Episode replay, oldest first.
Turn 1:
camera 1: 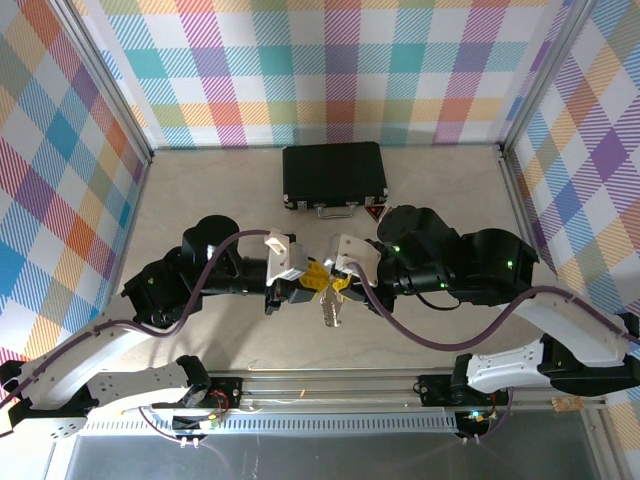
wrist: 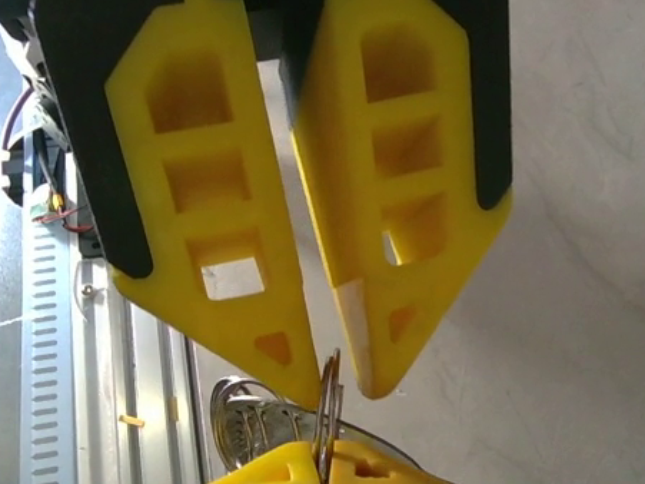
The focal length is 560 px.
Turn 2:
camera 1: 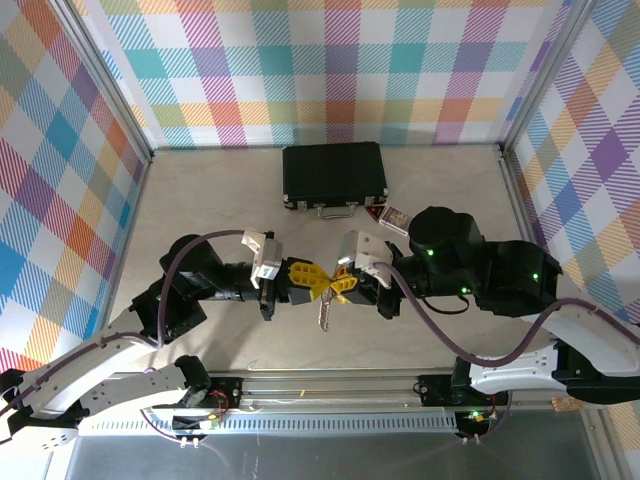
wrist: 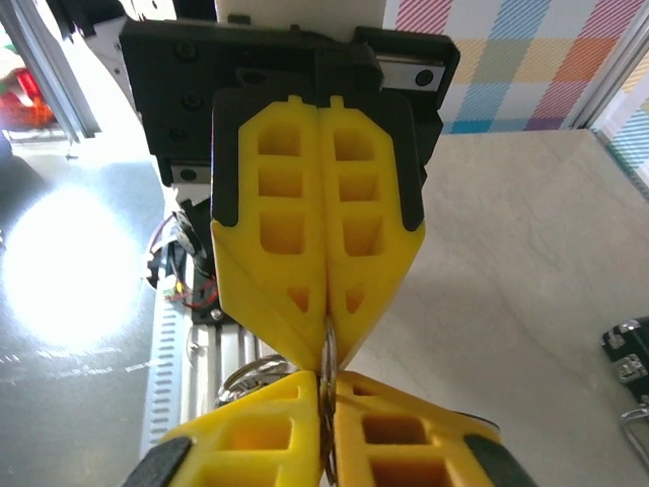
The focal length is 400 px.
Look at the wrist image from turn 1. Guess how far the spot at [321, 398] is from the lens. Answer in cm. I'd say 9.0 cm.
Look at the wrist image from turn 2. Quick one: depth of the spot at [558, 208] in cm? 69.1 cm from the camera.
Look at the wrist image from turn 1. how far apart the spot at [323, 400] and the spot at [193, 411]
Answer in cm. Around 38.2 cm.
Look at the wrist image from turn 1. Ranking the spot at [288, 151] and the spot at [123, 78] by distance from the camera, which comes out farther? Probably the spot at [288, 151].
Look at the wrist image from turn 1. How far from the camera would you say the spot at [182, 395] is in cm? The spot at [182, 395] sits about 44.7 cm away.
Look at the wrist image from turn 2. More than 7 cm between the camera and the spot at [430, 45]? Yep.
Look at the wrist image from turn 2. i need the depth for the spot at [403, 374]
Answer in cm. Close to 50.6 cm.
